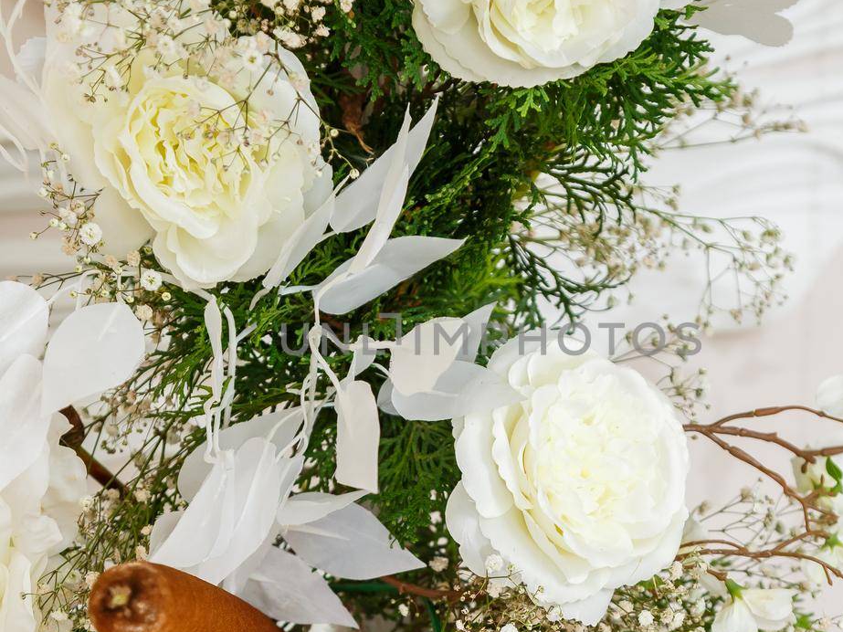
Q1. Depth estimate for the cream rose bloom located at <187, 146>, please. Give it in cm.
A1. Roughly 49.9 centimeters.

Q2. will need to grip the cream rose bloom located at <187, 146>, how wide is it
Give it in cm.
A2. Roughly 10.6 centimeters.

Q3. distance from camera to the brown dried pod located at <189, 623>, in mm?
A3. Roughly 464 millimeters.

